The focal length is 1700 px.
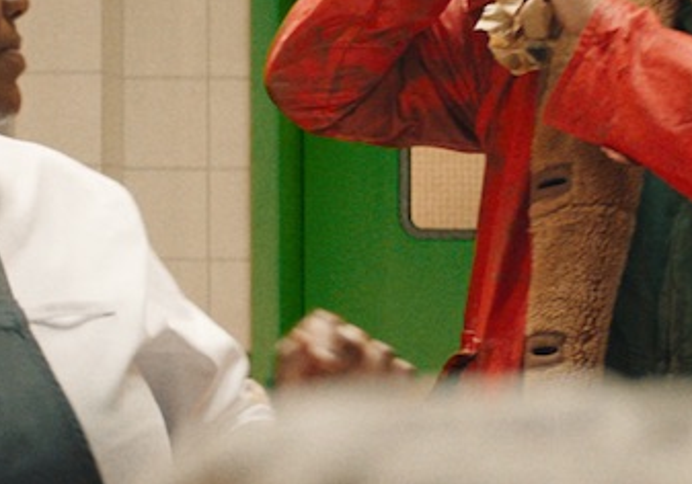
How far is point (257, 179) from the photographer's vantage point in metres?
3.78

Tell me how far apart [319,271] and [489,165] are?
2571 mm

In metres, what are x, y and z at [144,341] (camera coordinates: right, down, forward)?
(-0.12, 0.06, 1.03)

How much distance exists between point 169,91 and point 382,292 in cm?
67

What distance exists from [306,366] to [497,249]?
0.88 metres

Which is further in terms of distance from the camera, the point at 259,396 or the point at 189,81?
the point at 189,81

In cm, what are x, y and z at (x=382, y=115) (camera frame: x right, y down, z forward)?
(3, -11, 148)

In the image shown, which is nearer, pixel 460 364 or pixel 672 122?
pixel 672 122

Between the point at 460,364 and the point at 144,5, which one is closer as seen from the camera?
the point at 460,364

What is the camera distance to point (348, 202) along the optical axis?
3933 millimetres

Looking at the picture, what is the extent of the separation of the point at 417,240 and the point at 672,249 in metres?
2.67

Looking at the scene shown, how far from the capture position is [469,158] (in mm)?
3865

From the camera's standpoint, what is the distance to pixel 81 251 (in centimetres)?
104

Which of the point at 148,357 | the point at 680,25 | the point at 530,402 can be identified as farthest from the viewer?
the point at 680,25

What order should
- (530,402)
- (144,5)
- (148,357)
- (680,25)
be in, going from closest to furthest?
(530,402) < (148,357) < (680,25) < (144,5)

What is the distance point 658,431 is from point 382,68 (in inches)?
47.0

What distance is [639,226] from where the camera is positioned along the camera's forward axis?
4.13 ft

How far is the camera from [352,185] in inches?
155

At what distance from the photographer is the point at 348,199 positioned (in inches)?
155

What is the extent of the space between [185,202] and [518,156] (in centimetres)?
251

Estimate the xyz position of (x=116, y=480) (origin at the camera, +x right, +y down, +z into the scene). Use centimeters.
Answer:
(-13, 13, 98)

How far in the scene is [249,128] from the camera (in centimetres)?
380

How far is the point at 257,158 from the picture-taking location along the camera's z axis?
377 centimetres
